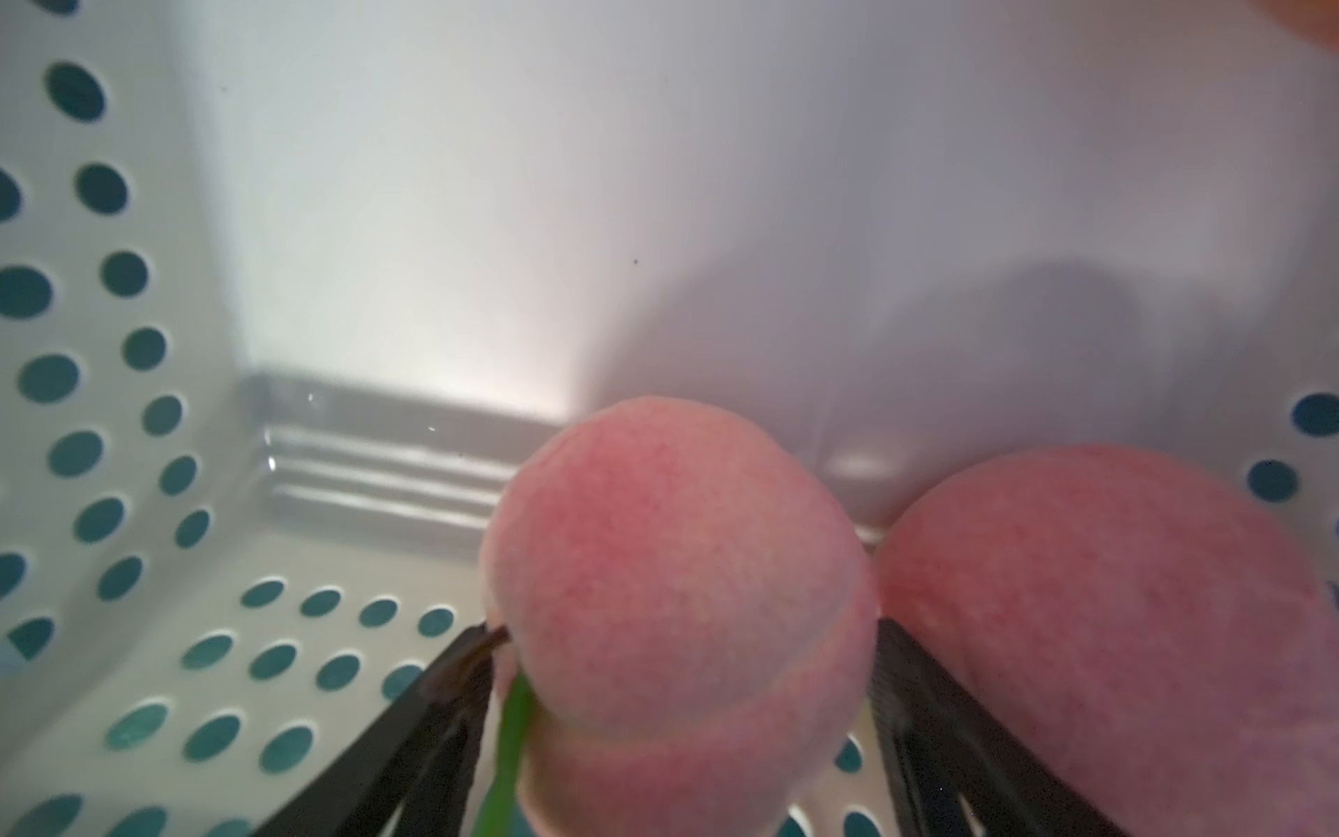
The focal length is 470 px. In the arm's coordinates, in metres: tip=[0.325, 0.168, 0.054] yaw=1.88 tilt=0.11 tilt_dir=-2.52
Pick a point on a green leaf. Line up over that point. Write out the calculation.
Green leaf: at (512, 755)
Spot straight below the gripper: (672, 662)
Error right in the picture ≈ -0.027 m
Error up in the picture ≈ -0.002 m
Picture right, in the arm's axes = (cos(yaw), sin(yaw)) = (cos(1.88), sin(1.88)) = (-0.304, 0.953)
Picture up, in the arm's axes = (-sin(yaw), cos(yaw)) = (-0.953, -0.304)
Move = error right · picture right + error up · picture up = -0.027 · (-0.304, 0.953) + (-0.002) · (-0.953, -0.304) = (0.010, -0.025) m
Target = tip + move = (0.325, 0.168) + (0.010, -0.025) = (0.335, 0.143) m
Length of the move = √(0.010² + (-0.025)²) = 0.027 m
Lined up to begin with (within 0.02 m)? 0.027 ≥ 0.02, so no
